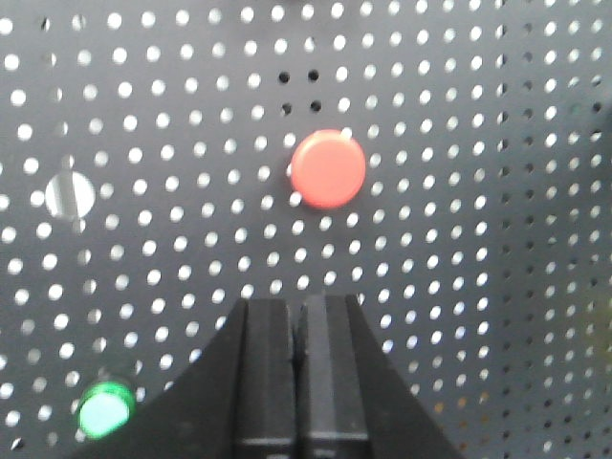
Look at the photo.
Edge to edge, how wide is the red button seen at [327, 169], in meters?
0.040 m, roughly.
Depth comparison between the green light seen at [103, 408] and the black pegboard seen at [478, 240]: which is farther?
The black pegboard lies farther out.
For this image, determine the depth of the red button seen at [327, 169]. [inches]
About 9.6 in.
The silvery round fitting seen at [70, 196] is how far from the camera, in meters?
Looks like 0.235 m.
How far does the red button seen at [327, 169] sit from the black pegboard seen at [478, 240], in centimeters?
Approximately 11.0 cm.
